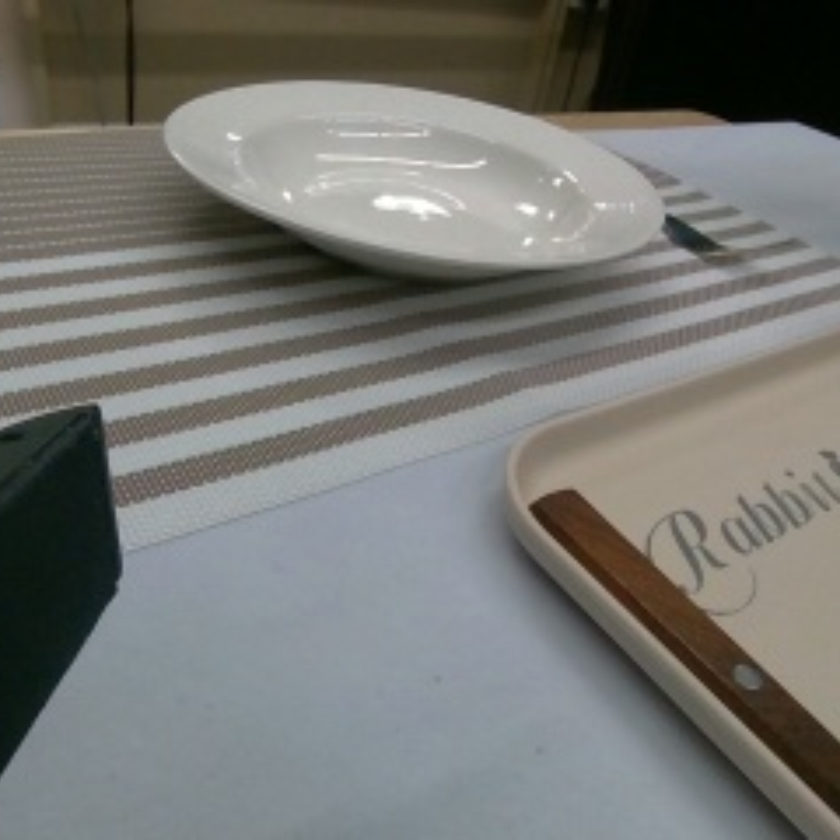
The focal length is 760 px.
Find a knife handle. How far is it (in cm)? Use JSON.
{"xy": [694, 638], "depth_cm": 16.5}
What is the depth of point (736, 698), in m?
0.155
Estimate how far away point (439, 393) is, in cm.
24.6
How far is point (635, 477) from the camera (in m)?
0.223
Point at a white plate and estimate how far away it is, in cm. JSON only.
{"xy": [432, 183], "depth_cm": 37.9}
